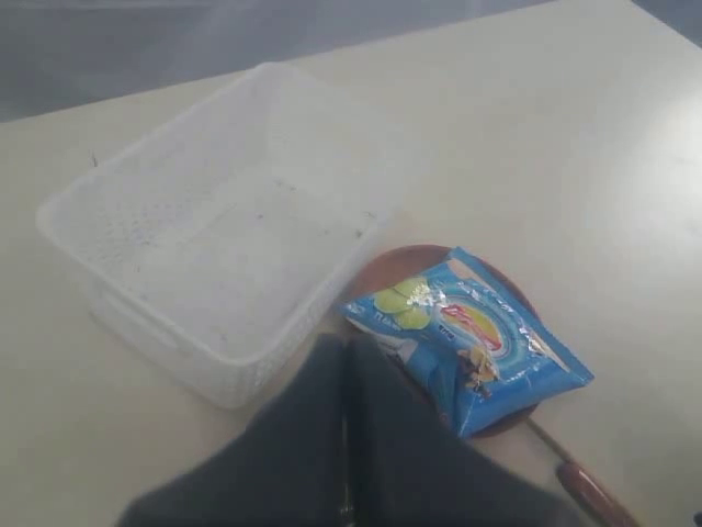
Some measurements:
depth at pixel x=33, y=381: 33.4cm
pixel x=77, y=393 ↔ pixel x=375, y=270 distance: 21.0cm
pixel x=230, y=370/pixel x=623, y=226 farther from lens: pixel x=623, y=226
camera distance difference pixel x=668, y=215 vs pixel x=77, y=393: 20.7cm
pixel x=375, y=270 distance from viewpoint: 39.9cm
